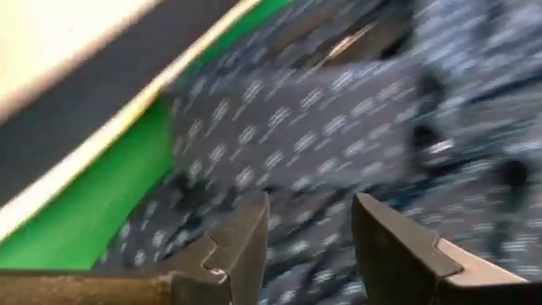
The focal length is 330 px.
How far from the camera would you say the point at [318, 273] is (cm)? 16.4 centimeters.
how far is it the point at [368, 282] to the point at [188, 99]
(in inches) 5.4 inches.
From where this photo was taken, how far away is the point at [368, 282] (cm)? 8.9 centimeters.
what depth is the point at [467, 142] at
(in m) 0.186 meters.
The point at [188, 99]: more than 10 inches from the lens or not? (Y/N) N.
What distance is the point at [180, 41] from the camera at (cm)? 15.9 centimeters.
